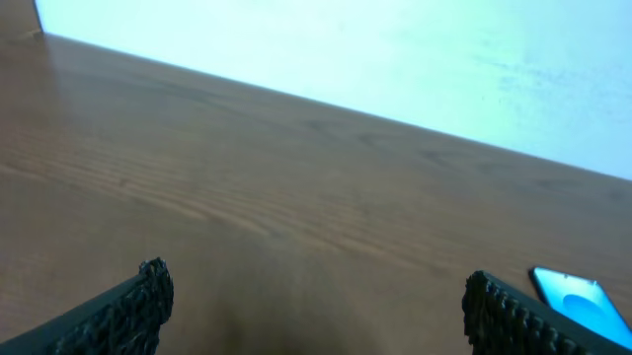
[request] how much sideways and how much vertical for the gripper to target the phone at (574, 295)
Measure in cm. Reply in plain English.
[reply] Move 25.6 cm to the right and 17.3 cm down.
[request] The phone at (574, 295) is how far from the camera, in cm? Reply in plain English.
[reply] About 31.7 cm from the camera.
